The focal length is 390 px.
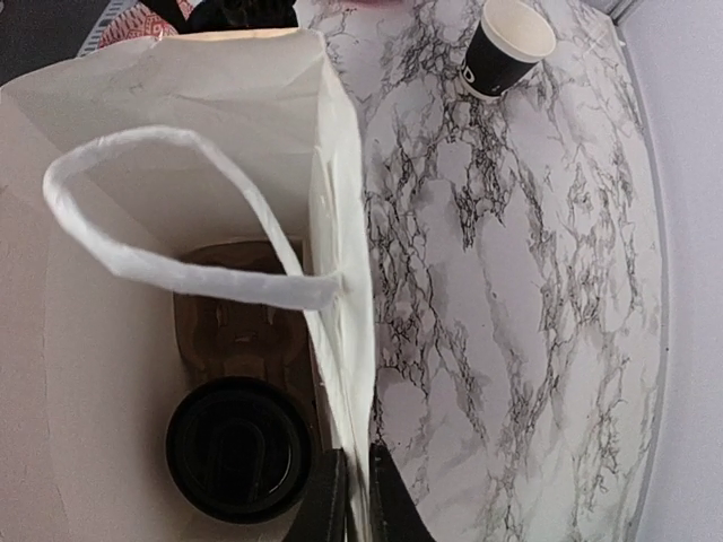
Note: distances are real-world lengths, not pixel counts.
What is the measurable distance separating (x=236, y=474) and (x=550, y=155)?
18.45 inches

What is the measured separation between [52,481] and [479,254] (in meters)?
0.39

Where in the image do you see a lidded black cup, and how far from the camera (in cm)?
[240,449], 21.4 cm

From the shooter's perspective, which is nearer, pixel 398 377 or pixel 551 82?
pixel 398 377

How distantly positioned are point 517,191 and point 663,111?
0.37m

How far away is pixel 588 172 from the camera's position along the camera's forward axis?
434 mm

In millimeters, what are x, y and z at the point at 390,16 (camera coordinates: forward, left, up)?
(436, -50, 330)

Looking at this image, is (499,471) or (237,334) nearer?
(237,334)

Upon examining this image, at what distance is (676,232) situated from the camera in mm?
435

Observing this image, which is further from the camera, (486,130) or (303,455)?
(486,130)

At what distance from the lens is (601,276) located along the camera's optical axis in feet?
1.33

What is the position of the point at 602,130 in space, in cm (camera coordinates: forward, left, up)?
(45.6, -35.9, 19.8)

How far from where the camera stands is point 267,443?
216mm

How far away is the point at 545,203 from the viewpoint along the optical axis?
0.41 meters

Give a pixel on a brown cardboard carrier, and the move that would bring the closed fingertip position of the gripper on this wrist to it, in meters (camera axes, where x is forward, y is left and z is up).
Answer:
(232, 328), offset (0.224, 0.103, 0.001)

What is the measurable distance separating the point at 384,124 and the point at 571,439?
0.41 metres

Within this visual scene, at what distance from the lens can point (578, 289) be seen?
39.8cm

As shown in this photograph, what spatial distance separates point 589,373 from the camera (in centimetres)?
38.0

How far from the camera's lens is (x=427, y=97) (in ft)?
1.36
